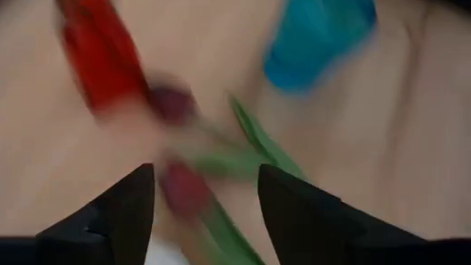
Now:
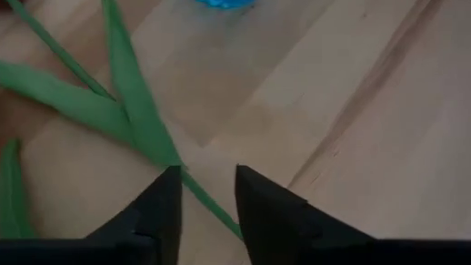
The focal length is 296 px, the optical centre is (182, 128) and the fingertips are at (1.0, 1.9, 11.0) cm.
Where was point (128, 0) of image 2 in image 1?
[246, 100]
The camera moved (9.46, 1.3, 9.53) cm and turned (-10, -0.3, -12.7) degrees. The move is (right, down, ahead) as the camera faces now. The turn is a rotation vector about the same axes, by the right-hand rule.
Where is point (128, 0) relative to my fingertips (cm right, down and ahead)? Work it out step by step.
In image 1: (246, 100)
Lens distortion: small
With the camera's turn undone = (246, 100) rotated by (10, 0.3, 12.7) degrees = (260, 62)
Parallax in x = 260 - 128 = 132 px
Pixels from centre = 260 - 182 = 78 px
Depth = (focal length * move right - pixels from centre * move ahead) / parallax = (296 * 9.46 - 78 * 9.53) / 132 = (2800.16 - 743.34) / 132 = 2056.82 / 132 = 15.6 cm
Right of the camera = (x - centre x) * depth / focal length = (128 - 182) * 15.6 / 296 = -2.8 cm
Down from the camera = (y - centre y) * depth / focal length = (0 - 128) * 15.6 / 296 = -6.7 cm
From the fingertips = (right, down, depth) - fingertips = (-2.8, -6.7, 15.6) - (1.0, 1.9, 11.0) = (-3.8, -8.6, 4.6) cm
Would the fingertips close on that exact spot? no
